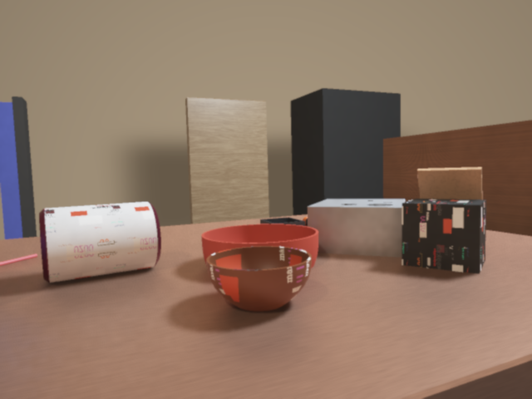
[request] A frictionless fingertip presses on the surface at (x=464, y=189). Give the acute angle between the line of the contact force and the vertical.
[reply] 67 deg
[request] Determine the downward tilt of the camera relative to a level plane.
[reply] 4 deg
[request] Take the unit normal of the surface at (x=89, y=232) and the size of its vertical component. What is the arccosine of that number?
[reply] 68 deg
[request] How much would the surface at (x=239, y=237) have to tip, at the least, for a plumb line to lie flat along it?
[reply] 4 deg
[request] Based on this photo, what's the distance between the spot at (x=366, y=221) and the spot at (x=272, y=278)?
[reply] 224 millimeters
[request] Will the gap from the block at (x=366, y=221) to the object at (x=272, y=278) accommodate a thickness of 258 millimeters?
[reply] no
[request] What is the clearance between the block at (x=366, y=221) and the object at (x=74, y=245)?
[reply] 182 millimeters
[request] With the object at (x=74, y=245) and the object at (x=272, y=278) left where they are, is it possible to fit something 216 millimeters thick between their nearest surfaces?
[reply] no
